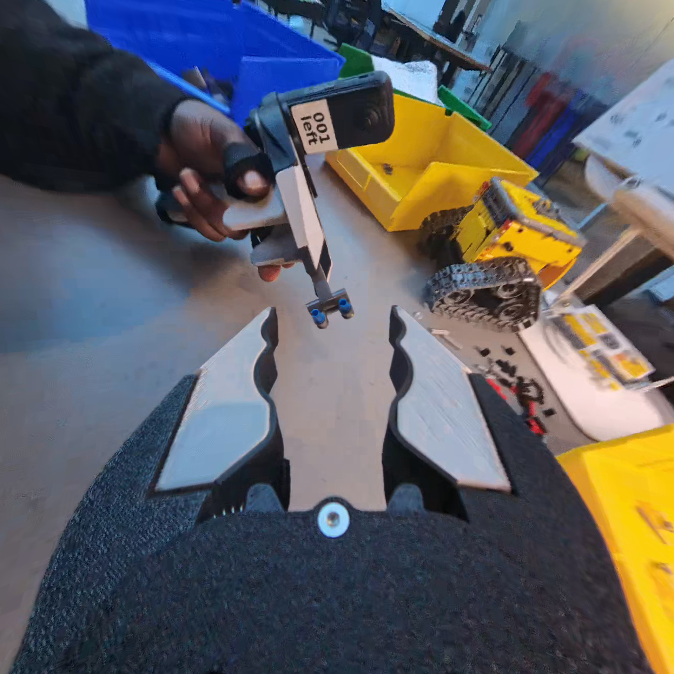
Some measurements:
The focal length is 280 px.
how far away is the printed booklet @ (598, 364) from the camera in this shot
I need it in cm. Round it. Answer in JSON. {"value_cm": 36}
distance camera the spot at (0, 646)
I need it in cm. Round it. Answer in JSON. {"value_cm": 11}
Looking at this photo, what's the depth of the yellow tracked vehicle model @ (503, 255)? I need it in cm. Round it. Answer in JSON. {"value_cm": 31}
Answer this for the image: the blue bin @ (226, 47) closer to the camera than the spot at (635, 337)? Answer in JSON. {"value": true}
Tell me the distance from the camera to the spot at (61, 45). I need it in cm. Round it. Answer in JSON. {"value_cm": 20}
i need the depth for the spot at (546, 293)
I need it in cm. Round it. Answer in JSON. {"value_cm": 45}
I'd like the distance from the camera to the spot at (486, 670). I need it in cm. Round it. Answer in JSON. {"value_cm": 4}
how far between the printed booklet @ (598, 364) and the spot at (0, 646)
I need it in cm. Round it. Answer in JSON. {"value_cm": 53}
